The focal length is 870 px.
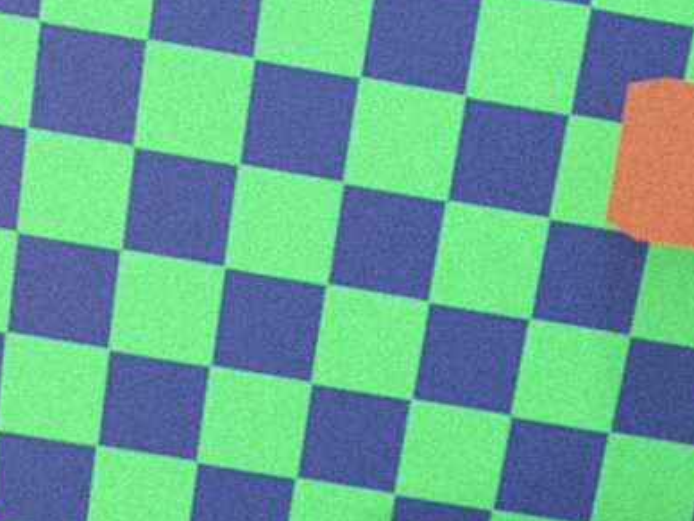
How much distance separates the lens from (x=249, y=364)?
6.05 inches

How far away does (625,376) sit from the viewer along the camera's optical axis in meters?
0.15

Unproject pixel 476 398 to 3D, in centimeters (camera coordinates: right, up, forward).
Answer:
(2.3, -2.4, 15.1)

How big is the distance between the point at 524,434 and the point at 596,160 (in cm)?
4.9

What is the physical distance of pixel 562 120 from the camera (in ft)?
0.47

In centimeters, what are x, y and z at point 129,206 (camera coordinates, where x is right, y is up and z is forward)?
(-3.6, 0.9, 15.1)

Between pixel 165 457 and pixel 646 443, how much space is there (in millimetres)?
85

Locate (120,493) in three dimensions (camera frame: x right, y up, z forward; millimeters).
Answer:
(-40, -41, 160)

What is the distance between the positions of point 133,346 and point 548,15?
0.09m

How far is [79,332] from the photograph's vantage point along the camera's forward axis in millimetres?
156

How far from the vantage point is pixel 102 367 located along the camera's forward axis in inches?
6.15

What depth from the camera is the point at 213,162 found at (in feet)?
0.49

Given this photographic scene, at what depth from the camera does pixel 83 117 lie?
149 mm

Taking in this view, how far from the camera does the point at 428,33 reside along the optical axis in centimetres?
14.1

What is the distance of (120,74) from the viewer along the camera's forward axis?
14.7 centimetres
